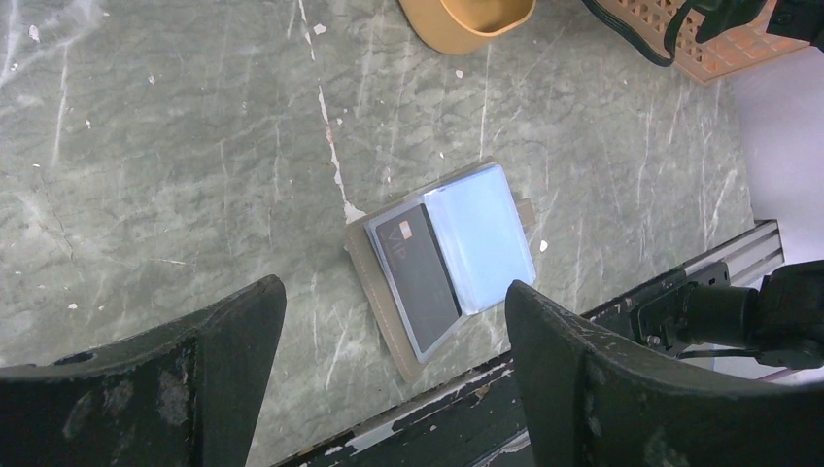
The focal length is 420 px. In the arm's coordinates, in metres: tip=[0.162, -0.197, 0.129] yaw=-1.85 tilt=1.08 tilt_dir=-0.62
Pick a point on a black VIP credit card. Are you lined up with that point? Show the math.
Black VIP credit card: pixel (425, 291)
Where the gripper would land, going straight down: (292, 279)
Offset right in the picture ≈ 0.073 m
Offset up in the picture ≈ -0.006 m
Picture right, in the arm's axes = (cos(yaw), sin(yaw)) = (cos(-1.85), sin(-1.85)) = (-0.276, -0.961)
Picture up, in the arm's axes = (-sin(yaw), cos(yaw)) = (0.961, -0.276)
Move = offset right × picture right + offset up × picture up = 0.073 × (-0.276, -0.961) + (-0.006) × (0.961, -0.276) = (-0.026, -0.068) m
Goal = tip + move = (0.162, -0.197) + (-0.026, -0.068) = (0.136, -0.265) m
Length of the move = √((-0.026)² + (-0.068)²) = 0.073 m
Lined up (within 0.02 m)? 0.073 ≥ 0.02, so no
